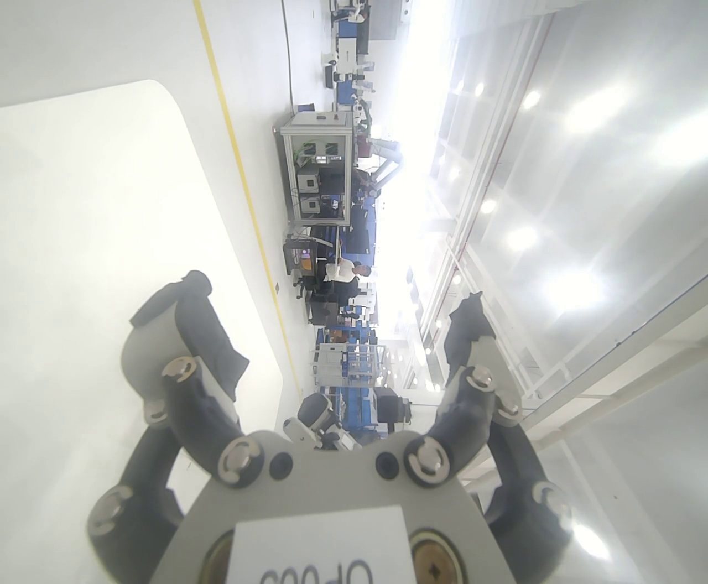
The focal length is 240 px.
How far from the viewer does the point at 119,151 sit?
0.283 meters

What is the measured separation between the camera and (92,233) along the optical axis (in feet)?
0.838

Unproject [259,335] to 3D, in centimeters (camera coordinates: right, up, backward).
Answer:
(-24.0, -13.5, -72.8)

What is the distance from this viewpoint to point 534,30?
3.732 m

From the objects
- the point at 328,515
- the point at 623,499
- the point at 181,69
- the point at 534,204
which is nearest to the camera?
the point at 328,515

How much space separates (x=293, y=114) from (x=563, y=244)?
413.4 cm

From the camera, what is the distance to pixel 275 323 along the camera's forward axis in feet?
10.154

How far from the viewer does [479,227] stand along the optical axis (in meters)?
5.495

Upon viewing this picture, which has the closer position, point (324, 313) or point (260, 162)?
point (260, 162)

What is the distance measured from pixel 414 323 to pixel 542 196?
4200 mm

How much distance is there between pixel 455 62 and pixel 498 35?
137.2cm

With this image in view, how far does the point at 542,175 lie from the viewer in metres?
3.849

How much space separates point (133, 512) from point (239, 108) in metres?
2.431

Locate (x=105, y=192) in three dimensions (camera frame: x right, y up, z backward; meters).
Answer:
(-0.255, 0.107, -0.268)

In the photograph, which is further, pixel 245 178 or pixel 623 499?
pixel 623 499

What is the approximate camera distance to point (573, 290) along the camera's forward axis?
10.010 ft

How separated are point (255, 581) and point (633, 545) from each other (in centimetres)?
509.3

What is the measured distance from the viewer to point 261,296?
260.2 cm

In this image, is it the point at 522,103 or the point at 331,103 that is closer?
the point at 522,103

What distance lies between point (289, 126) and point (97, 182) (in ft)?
9.900

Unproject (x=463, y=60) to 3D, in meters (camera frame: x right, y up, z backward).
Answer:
(2.744, 5.141, -5.519)

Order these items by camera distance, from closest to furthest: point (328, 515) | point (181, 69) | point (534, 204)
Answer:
1. point (328, 515)
2. point (181, 69)
3. point (534, 204)

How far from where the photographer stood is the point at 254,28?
2.067 m
